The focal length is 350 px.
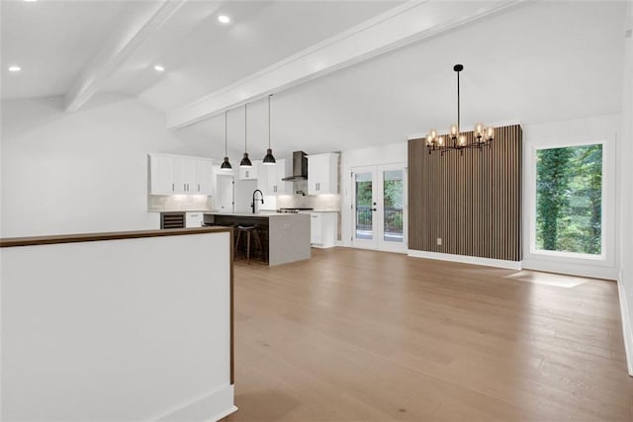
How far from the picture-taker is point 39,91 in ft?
20.9

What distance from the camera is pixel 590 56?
161 inches

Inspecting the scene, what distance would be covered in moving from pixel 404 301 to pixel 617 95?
413cm

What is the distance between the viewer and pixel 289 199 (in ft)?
33.1

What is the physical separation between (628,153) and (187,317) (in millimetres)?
4091

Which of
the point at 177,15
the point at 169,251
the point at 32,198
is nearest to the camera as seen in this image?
the point at 169,251

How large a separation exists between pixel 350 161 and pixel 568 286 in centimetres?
526

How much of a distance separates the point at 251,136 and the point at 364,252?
4.22 metres

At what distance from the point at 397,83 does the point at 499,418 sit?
15.7ft

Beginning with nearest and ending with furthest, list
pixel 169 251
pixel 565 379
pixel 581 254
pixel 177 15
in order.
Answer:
pixel 169 251, pixel 565 379, pixel 177 15, pixel 581 254

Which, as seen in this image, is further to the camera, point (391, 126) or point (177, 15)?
point (391, 126)

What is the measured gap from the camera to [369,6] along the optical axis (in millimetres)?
3762

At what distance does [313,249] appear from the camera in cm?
848

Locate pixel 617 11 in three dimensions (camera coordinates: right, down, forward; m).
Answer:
(2.97, -1.97, 3.41)

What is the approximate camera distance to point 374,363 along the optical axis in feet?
7.75

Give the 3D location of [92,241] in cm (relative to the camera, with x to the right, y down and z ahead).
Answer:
(-93, 13, 143)

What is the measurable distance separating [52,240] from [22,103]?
747 centimetres

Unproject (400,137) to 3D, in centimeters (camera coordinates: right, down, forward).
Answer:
(180, -158, 745)

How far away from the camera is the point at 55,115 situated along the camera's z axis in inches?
279

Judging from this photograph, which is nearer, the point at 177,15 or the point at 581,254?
the point at 177,15

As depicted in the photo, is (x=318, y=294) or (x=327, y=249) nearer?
(x=318, y=294)

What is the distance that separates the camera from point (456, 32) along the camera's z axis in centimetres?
407

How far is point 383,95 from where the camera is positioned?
5.87 m
